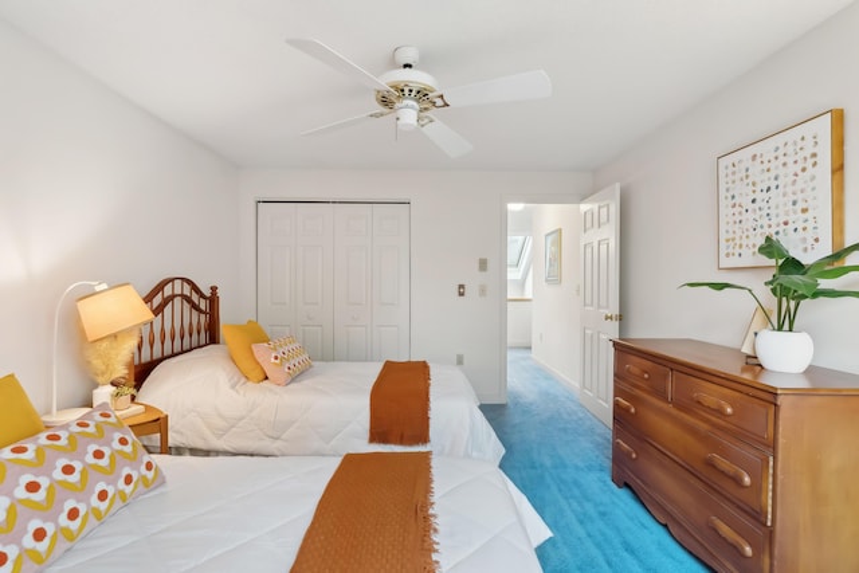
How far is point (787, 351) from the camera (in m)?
1.59
